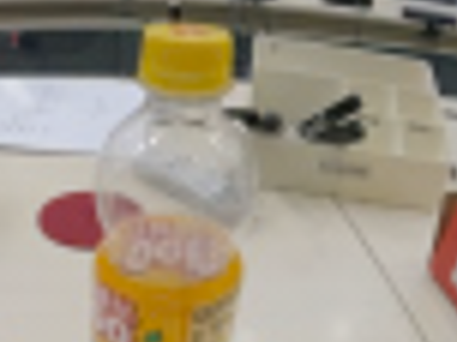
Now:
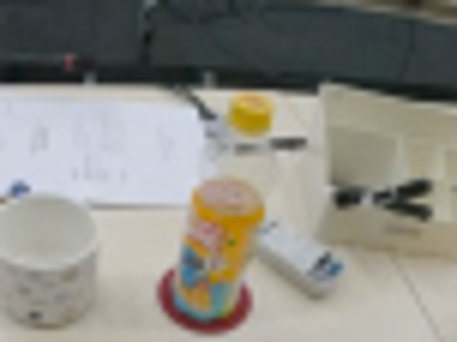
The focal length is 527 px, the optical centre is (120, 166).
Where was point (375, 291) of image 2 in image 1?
[306, 228]
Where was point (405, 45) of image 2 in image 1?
hidden
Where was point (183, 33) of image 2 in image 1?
hidden
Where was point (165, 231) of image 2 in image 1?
[73, 169]
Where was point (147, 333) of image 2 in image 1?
[15, 241]
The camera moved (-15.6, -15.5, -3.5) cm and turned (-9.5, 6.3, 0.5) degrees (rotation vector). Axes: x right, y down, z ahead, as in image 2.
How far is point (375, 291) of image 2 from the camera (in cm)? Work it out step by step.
Match in image 1: (306, 228)
Lens distortion: too large to triangulate
Estimated depth ~ 50.4 cm
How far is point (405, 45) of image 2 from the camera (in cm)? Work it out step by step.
Match in image 1: hidden, so can't triangulate
Estimated depth ~ 218.6 cm
